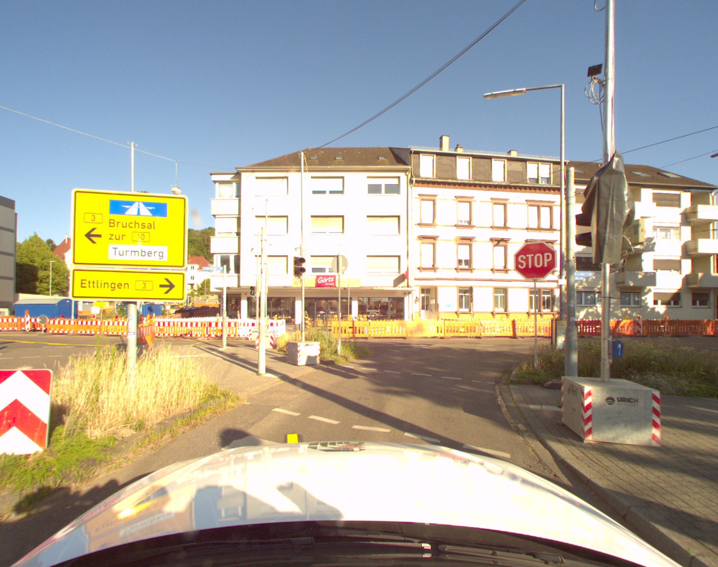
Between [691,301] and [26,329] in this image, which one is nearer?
[26,329]

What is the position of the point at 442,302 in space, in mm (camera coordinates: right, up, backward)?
(6222, -1463, -26667)

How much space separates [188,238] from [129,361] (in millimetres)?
3231

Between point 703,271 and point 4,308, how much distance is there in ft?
231

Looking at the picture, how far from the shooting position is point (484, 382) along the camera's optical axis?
7.60 meters

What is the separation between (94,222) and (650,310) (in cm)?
3781

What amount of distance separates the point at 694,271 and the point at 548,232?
50.7ft

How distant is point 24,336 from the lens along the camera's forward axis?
20.3 metres

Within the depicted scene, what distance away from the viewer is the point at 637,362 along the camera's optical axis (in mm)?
7783

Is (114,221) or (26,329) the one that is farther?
(26,329)

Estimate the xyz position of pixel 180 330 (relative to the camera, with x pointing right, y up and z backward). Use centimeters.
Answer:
(-1065, -276, -1957)

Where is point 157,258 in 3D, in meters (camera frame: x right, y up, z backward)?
(-3.30, 0.40, -5.42)

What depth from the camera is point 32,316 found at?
81.5 ft

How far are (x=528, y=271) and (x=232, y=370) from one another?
763cm

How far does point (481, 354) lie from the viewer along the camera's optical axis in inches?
506

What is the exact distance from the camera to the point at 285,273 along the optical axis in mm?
25853

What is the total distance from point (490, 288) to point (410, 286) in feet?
21.3

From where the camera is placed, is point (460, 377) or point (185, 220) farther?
point (460, 377)

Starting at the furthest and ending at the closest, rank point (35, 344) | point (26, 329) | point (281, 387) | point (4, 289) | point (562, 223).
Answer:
point (4, 289) > point (562, 223) > point (26, 329) > point (35, 344) > point (281, 387)

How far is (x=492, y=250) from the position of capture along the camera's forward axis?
91.5 ft

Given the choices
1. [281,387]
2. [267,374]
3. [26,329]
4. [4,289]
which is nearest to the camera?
[281,387]

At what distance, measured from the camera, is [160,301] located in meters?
5.65

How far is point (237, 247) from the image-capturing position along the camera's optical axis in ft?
86.1
